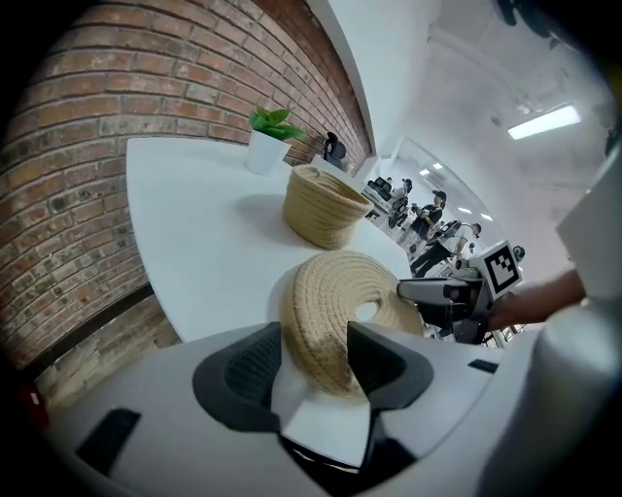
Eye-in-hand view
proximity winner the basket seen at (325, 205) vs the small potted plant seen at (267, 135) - the basket
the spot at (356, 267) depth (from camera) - 19.9 cm
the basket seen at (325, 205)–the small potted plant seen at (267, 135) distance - 26.7 cm
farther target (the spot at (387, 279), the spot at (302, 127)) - the spot at (302, 127)
